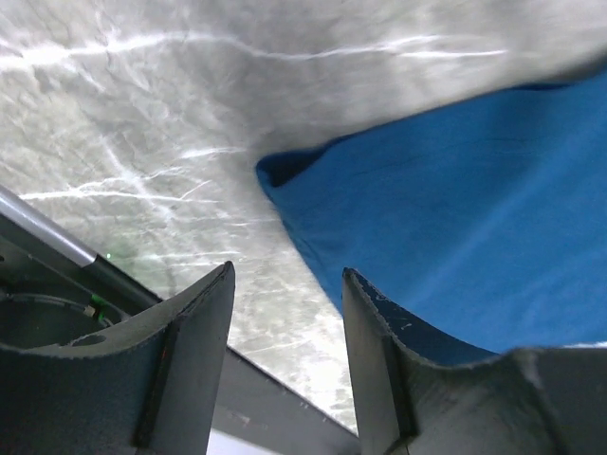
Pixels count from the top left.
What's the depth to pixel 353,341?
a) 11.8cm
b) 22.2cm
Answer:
a
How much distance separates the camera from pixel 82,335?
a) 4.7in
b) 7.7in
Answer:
b
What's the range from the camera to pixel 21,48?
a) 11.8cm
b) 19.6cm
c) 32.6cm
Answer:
a
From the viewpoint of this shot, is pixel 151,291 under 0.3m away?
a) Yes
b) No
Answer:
a
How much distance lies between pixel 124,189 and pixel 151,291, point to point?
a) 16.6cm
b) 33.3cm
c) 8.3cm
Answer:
c
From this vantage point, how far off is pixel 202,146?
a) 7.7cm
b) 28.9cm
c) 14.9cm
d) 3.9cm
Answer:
c
